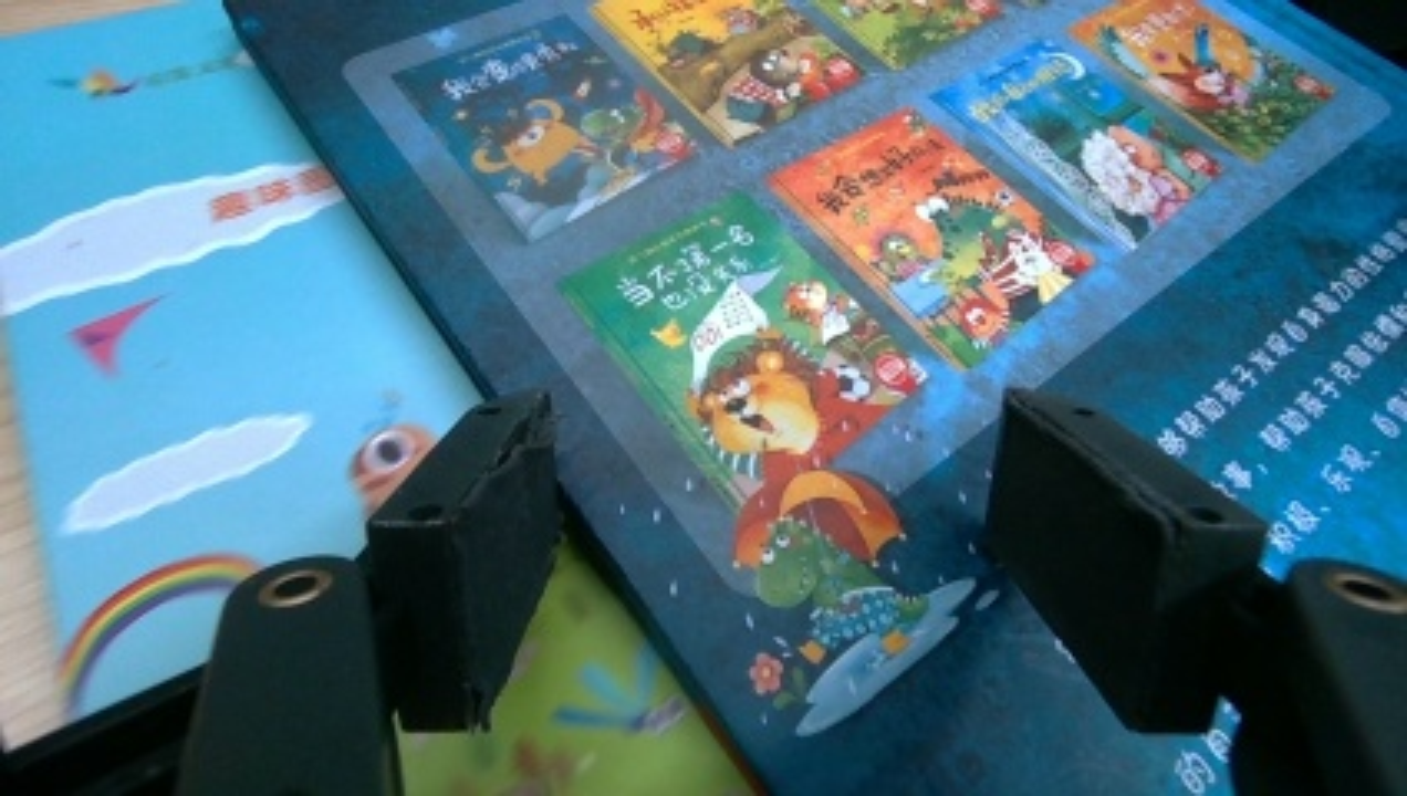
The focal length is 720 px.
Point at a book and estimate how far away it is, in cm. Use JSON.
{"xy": [1119, 164], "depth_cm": 14.6}
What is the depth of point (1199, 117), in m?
0.159
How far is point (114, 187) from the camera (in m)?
0.132
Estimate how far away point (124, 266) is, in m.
0.123
